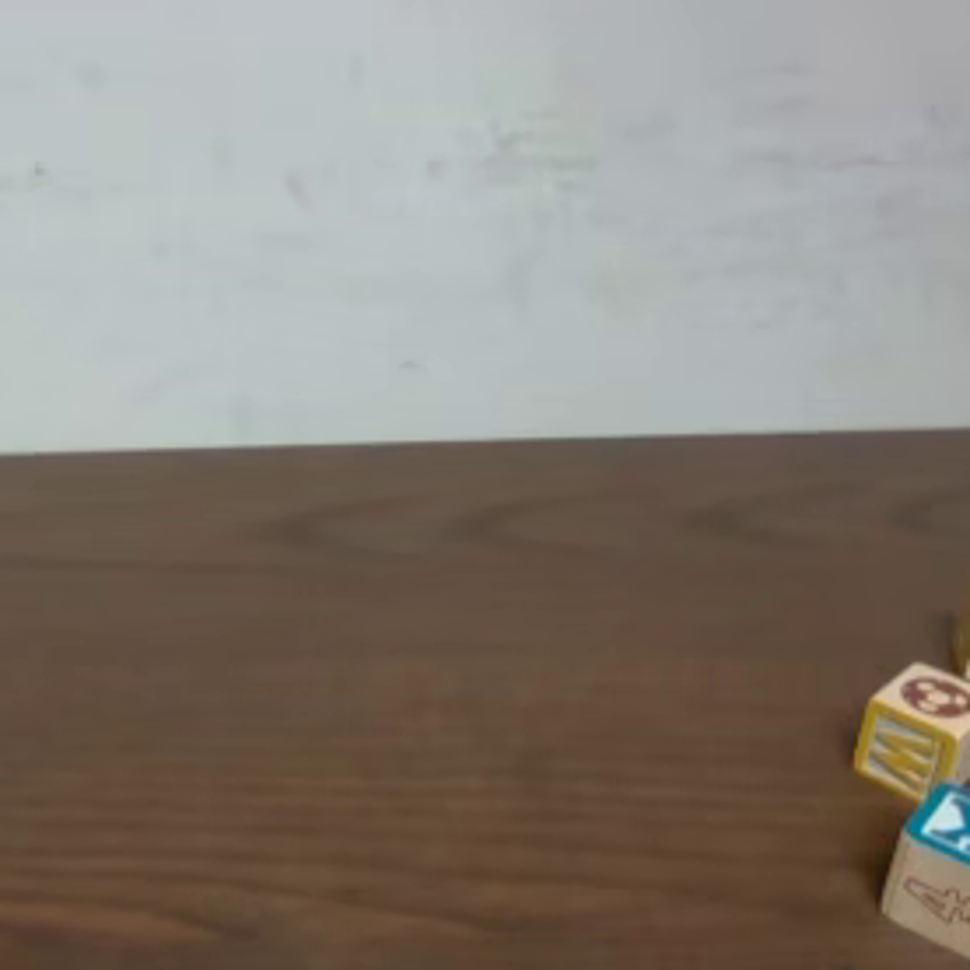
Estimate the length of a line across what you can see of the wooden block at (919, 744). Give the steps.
True size: about 4.0 cm
Opposite edges: (901, 793), (947, 676)
Apparent size = sqrt((947 - 901)^2 + (793 - 676)^2) = 126 px
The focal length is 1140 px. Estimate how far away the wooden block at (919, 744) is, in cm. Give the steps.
Distance from the camera = focal length * true size / apparent size = 1140 * 4.0 / 126 = 36.2 cm
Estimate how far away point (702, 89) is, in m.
0.519
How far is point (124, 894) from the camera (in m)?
0.334
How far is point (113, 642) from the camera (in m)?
0.451
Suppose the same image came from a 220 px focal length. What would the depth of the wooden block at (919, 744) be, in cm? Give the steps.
Distance from the camera = focal length * true size / apparent size = 220 * 4.0 / 126 = 7.0 cm
